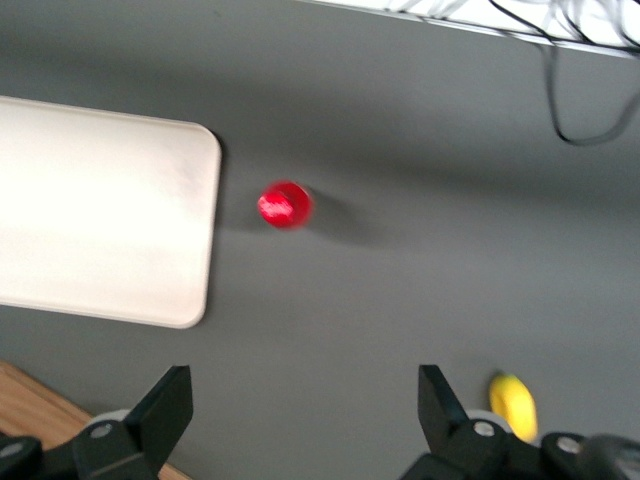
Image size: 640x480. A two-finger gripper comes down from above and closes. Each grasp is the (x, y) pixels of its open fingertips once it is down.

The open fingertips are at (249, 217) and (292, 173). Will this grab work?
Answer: Yes

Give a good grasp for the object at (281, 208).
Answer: [[277, 174], [296, 237]]

